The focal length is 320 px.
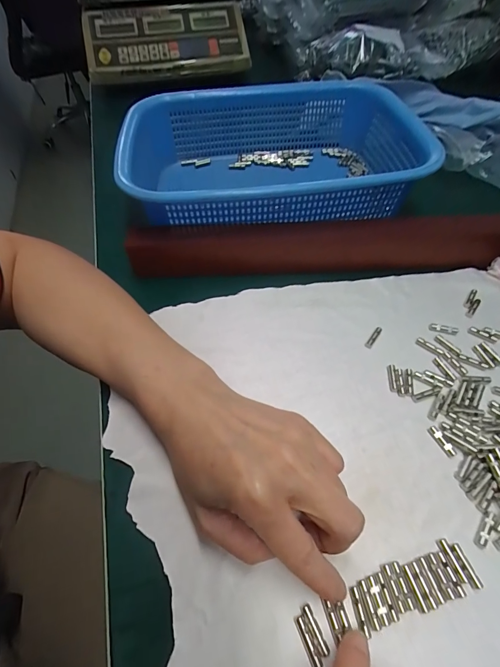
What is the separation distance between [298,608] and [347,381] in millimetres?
136

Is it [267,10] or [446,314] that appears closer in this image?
[446,314]

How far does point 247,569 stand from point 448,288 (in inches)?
10.49

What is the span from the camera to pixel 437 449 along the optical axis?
0.207 metres

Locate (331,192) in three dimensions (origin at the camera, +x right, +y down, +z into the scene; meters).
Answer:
(0.068, -0.119, 0.271)

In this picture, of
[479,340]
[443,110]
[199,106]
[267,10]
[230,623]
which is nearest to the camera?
[230,623]

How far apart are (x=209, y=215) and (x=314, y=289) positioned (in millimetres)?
112

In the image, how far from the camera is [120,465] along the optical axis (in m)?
0.206

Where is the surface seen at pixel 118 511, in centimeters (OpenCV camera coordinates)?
(-7.8, 10.6, 19.2)

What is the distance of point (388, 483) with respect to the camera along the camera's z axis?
7.80 inches

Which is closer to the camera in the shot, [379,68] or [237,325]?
[237,325]

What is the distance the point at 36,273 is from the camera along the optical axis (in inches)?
9.51

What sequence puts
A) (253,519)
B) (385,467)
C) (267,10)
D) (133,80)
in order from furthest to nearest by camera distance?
(267,10)
(133,80)
(385,467)
(253,519)

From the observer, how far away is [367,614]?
0.526ft

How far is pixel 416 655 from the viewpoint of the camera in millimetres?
154

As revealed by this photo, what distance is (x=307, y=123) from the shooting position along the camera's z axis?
0.397m

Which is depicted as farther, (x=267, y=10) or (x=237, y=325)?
(x=267, y=10)

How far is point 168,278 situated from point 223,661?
263mm

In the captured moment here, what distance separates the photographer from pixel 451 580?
167 mm

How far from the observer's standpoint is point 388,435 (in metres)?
0.214

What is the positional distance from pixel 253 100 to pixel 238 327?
0.283 m

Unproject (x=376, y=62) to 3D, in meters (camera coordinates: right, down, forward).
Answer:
(0.170, -0.363, 0.433)

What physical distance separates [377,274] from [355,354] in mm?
89
